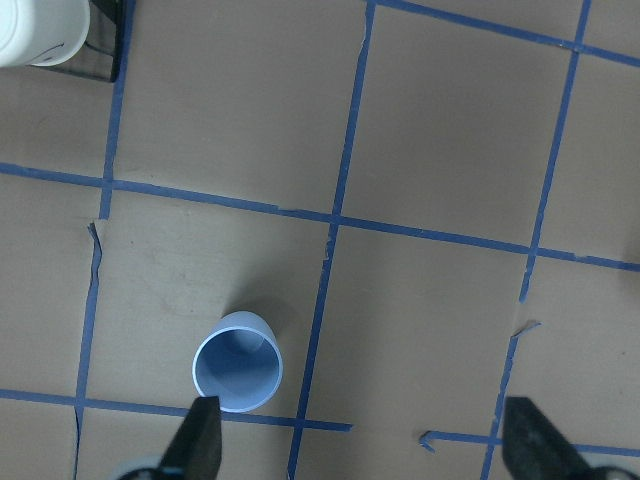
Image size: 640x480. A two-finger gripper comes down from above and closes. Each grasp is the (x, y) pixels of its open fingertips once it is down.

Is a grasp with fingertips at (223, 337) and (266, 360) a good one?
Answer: No

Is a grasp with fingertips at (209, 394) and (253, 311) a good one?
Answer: Yes

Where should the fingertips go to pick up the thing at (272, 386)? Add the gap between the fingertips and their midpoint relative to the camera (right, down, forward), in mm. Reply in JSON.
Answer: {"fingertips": [[191, 353], [286, 361]], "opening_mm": 90, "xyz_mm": [-79, 110, 442]}

